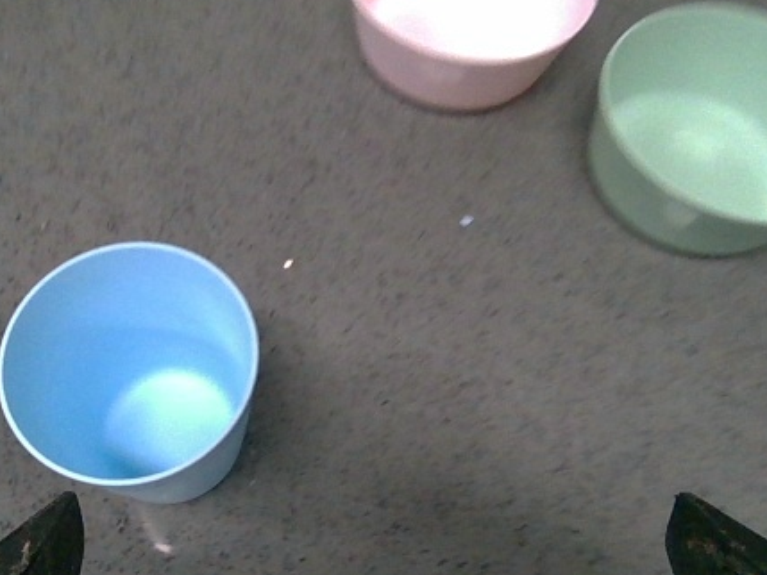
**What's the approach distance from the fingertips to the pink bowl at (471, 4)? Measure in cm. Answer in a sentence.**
The axial distance from the jaws to the pink bowl at (471, 4) is 34.8cm.

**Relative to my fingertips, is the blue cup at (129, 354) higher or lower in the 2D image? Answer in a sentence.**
The blue cup at (129, 354) is higher in the 2D image.

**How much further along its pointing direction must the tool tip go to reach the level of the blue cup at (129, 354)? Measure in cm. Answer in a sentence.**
Projected onto the approach axis, the distance from the fingertips to the blue cup at (129, 354) comes to 15.7cm.

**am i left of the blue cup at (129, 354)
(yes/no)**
No

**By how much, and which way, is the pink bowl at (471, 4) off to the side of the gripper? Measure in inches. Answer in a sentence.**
Taken left-right from the claw, the pink bowl at (471, 4) is located 3.2in right.

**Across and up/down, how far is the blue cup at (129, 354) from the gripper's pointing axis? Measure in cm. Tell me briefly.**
Move 7.4cm left and 6.5cm down.

